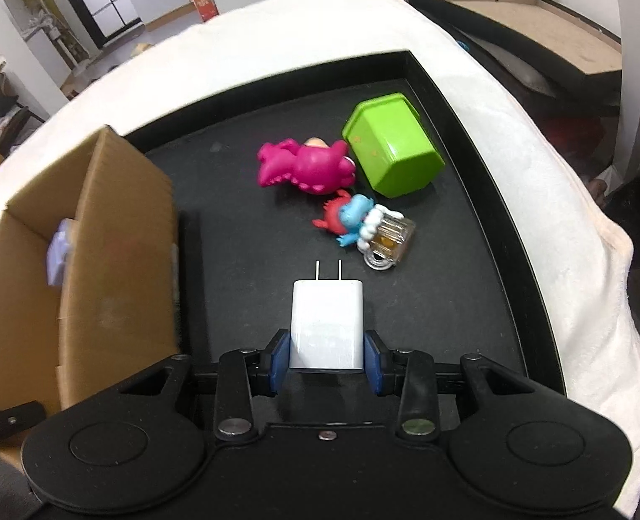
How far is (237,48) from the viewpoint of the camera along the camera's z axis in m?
0.333

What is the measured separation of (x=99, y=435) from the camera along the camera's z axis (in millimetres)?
45

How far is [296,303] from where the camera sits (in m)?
0.134

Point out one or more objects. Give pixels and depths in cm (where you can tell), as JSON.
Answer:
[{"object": "black tray", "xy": [507, 236], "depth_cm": 15.2}, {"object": "clear mug", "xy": [364, 225]}, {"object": "white plug-in charger", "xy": [327, 323], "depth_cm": 12.8}, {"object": "pink dinosaur toy", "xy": [305, 168], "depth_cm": 18.3}, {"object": "green container", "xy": [390, 146], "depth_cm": 16.0}]

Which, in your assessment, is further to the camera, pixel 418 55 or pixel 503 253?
pixel 418 55

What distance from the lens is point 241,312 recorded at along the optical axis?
183 millimetres

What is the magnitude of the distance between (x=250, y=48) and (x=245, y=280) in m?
0.316

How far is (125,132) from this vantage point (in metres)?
0.312

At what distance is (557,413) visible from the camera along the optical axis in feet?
0.160

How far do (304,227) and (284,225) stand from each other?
0.013 meters

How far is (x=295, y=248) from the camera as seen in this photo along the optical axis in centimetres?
19.3

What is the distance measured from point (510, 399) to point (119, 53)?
271.4 cm

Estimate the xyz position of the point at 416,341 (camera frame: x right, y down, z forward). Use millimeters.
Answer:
(52, 44, 160)

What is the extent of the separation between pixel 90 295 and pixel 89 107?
505mm

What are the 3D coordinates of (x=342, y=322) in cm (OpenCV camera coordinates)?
(0.9, 2.6, 12.7)

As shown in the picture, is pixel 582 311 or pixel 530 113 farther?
pixel 530 113

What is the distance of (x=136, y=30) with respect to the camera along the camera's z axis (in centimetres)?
180.3

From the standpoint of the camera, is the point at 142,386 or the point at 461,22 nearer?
the point at 142,386
